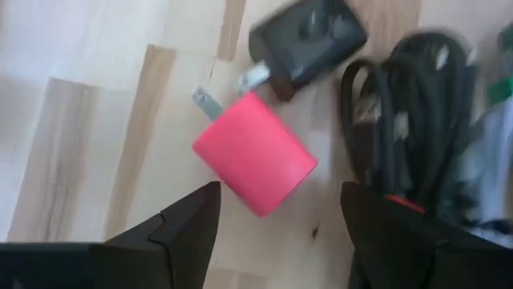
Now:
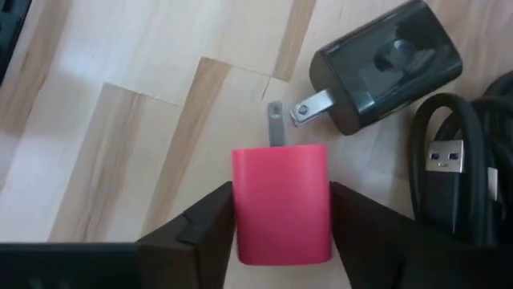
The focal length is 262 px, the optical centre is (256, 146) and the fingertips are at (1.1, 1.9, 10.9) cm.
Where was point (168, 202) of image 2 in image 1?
[132, 188]
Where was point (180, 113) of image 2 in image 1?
[133, 100]
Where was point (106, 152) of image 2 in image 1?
[60, 147]
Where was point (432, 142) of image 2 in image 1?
[356, 101]
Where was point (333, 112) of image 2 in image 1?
[273, 84]
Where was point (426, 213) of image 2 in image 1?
[357, 159]
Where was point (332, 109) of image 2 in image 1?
[271, 80]
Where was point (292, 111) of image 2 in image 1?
[235, 83]
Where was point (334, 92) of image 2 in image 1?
[269, 63]
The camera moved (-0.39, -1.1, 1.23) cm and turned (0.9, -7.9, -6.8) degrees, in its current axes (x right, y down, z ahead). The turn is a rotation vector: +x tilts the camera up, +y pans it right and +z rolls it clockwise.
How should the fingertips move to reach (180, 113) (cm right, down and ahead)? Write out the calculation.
Same point in image 1: (133, 100)
Lens distortion: small
Corrected for the turn = (133, 100) rotated by (-0.9, 7.9, 6.8) degrees = (180, 95)
Shift in y = 95 - 113 = -18 px
Pixels from centre = 95 - 146 = -51 px
Depth = (focal length · move down - pixels from centre · move ahead) / shift = (262 · (-1.1) - (-51) · 1.23) / (-18) = (-288.2 - (-62.73)) / (-18) = -225.47 / (-18) = 12.5 cm
Right of the camera = (x - centre x) · depth / focal length = (180 - 256) · 12.5 / 262 = -3.6 cm
Down from the camera = (y - centre y) · depth / focal length = (113 - 146) · 12.5 / 262 = -1.6 cm
From the fingertips = (right, down, depth) - fingertips = (-3.6, -1.6, 12.5) - (1.1, 1.9, 10.9) = (-4.7, -3.5, 1.6) cm
Is that point where the fingertips would close? no
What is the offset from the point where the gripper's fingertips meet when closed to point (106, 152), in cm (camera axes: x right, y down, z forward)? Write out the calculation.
Same point in image 1: (60, 147)
Lens distortion: small
Corrected for the turn = (60, 147) rotated by (-0.9, 7.9, 6.8) degrees = (112, 132)
Shift in y = 132 - 152 = -20 px
Pixels from centre = 132 - 146 = -14 px
Depth = (focal length · move down - pixels from centre · move ahead) / shift = (262 · (-1.1) - (-14) · 1.23) / (-20) = (-288.2 - (-17.22)) / (-20) = -270.98 / (-20) = 13.5 cm
Right of the camera = (x - centre x) · depth / focal length = (106 - 256) · 13.5 / 262 = -7.7 cm
Down from the camera = (y - centre y) · depth / focal length = (152 - 146) · 13.5 / 262 = 0.3 cm
From the fingertips = (right, down, depth) - fingertips = (-7.7, 0.3, 13.5) - (1.1, 1.9, 10.9) = (-8.8, -1.6, 2.6) cm
Is that point where the fingertips would close? no
